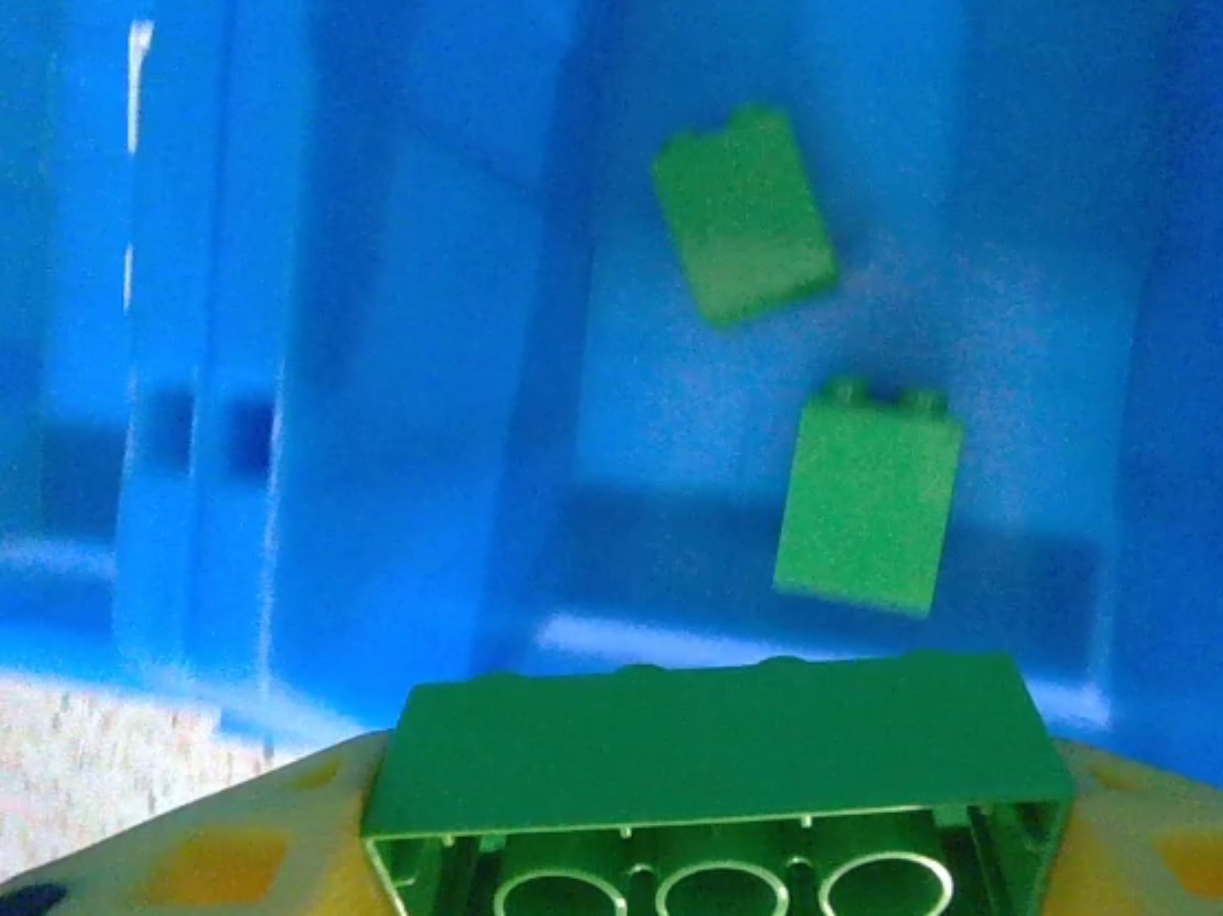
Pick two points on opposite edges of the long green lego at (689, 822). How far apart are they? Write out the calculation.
Physical size ≈ 6.1 cm
Endpoints: (365, 822), (1065, 822)
Size in pixels = 1065 − 365 = 700 px
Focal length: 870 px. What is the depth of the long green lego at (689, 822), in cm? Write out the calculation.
Distance from the camera = focal length × physical size / size in pixels = 870 × 6.1 / 700 = 7.6 cm
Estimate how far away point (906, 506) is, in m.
0.171
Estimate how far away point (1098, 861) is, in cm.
6.9
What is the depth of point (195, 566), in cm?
10.9
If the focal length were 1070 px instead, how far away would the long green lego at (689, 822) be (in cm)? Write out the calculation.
Distance from the camera = focal length × physical size / size in pixels = 1070 × 6.1 / 700 = 9.3 cm
